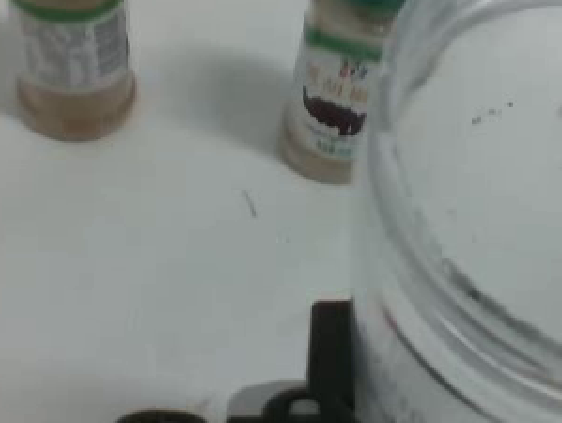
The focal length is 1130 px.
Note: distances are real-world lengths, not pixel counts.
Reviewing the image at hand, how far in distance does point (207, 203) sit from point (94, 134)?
0.145 ft

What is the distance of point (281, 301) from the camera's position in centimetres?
34.7

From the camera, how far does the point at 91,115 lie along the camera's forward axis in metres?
0.367

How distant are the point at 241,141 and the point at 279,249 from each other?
44mm

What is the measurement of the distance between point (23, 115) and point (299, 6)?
10.9 centimetres

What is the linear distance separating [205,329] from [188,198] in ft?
0.159

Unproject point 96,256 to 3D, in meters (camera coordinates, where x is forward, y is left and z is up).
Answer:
(0.351, 0.056, -0.014)

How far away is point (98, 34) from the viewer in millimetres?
339

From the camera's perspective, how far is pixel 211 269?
13.84 inches

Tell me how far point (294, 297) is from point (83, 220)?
0.070 meters

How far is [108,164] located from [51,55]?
0.044m

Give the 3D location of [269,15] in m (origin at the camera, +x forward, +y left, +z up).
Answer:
(0.415, 0.004, 0.071)

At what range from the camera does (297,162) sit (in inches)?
14.64

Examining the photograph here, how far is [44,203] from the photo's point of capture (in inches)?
14.19

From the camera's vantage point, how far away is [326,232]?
1.192 feet

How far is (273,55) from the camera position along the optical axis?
0.404m

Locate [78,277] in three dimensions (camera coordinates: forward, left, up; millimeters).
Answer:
(346, 61, -20)

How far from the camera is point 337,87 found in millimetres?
338
